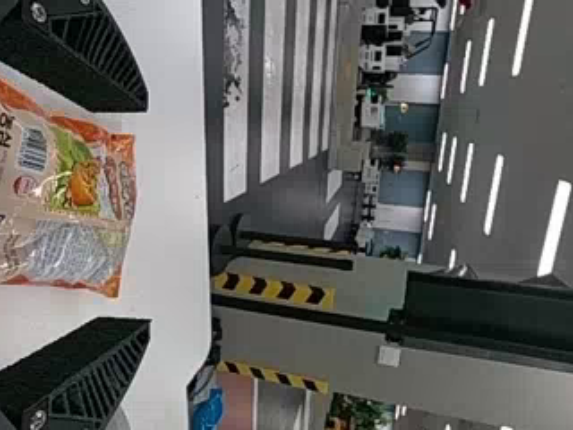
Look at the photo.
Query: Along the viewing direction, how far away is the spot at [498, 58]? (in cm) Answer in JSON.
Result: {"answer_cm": 654.6}
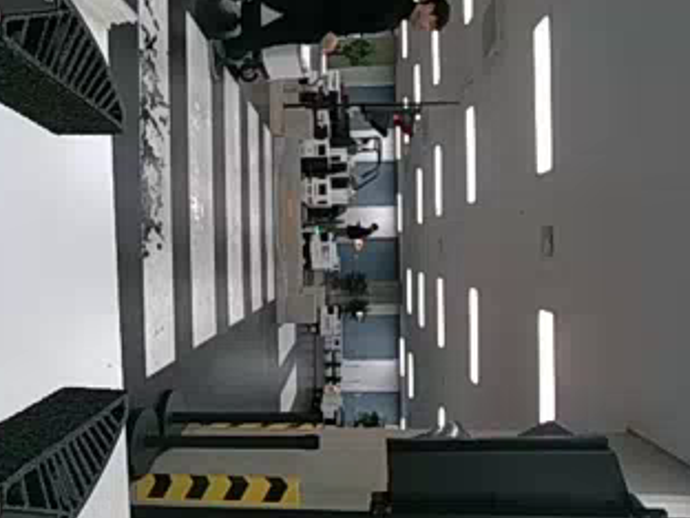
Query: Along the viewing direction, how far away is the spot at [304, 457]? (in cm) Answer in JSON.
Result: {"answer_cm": 258.3}
